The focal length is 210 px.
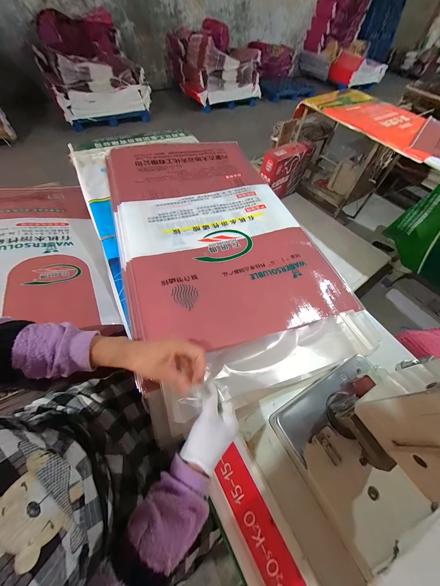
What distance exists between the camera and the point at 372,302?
4.620ft

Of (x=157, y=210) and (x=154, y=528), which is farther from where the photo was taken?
(x=157, y=210)

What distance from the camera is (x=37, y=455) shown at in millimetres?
245

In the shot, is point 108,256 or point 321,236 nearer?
point 108,256

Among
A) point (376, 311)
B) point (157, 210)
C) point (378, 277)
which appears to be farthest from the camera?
point (378, 277)

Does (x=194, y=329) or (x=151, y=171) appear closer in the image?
(x=194, y=329)

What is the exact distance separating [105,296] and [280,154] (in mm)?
1289

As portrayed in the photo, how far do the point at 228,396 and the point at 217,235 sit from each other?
45.1 centimetres

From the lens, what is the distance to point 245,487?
366mm

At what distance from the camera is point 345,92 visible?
1347mm

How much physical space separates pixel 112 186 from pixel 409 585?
1.083m

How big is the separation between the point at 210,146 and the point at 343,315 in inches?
31.88

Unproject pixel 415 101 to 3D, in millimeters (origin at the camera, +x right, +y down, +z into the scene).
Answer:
(1548, -1514, 1694)

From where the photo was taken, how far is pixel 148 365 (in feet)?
1.068

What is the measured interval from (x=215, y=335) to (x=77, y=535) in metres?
0.321

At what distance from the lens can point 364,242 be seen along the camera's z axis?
4.252 feet

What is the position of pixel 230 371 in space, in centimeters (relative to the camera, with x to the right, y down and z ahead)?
(1.9, 14.3, 38.9)

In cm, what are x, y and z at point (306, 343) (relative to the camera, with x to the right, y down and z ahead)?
(19.4, 11.4, 47.9)

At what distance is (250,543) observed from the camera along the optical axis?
0.331m

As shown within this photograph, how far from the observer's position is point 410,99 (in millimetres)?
1704

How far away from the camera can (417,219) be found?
119.0 centimetres

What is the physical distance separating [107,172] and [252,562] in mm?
1065

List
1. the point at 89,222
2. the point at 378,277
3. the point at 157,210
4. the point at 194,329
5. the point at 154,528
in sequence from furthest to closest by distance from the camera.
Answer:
the point at 378,277 → the point at 89,222 → the point at 157,210 → the point at 194,329 → the point at 154,528
